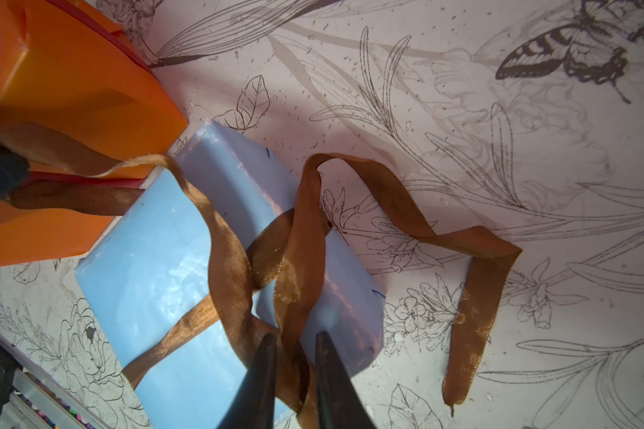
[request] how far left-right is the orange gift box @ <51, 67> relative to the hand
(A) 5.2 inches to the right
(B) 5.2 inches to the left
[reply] B
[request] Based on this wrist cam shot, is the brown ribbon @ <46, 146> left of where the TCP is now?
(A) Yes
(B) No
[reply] A
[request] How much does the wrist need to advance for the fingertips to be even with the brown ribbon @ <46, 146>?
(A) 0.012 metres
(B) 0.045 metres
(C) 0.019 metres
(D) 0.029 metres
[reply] B
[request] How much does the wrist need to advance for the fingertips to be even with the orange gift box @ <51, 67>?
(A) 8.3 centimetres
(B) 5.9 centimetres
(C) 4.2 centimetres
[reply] A
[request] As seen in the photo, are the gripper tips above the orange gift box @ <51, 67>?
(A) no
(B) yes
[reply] A
